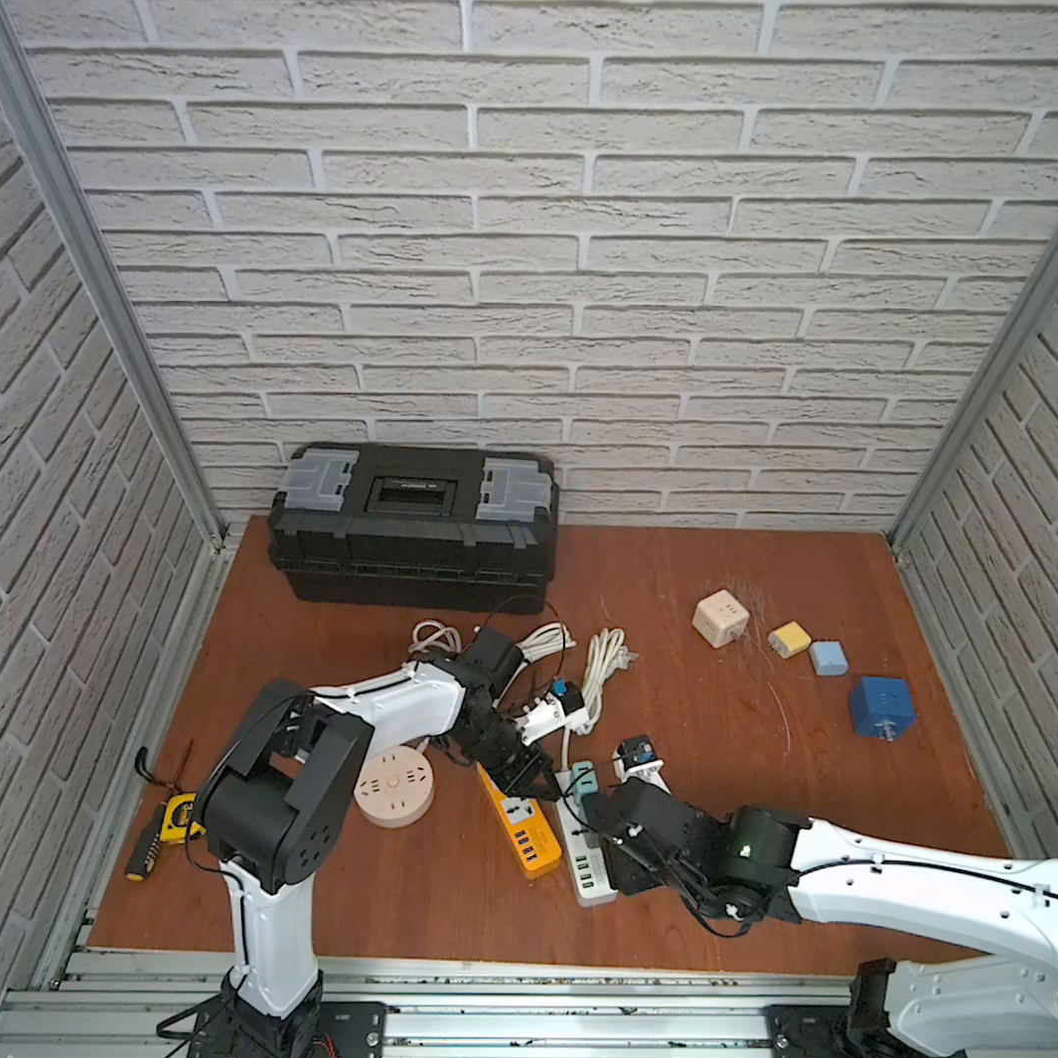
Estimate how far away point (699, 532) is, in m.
1.251
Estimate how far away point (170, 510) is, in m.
1.137
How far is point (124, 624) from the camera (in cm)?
100.6
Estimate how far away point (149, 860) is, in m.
0.858
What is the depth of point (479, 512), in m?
1.009
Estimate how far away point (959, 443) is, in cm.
108.4
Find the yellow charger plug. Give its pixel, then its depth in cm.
(788, 641), 107.3 cm
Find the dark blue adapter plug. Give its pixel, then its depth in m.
(881, 708), 0.963 m
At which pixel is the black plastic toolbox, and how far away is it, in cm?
(405, 529), 99.8 cm
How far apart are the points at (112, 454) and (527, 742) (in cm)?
67.9
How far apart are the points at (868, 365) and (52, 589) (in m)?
1.112
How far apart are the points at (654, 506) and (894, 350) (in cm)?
41.9
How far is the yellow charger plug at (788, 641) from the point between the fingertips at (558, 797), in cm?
43.5
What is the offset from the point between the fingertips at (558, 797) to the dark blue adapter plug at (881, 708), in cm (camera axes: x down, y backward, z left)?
-10.0, -6.9, -43.6
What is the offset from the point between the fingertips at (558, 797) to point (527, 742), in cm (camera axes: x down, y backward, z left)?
-7.9, 5.6, 4.0
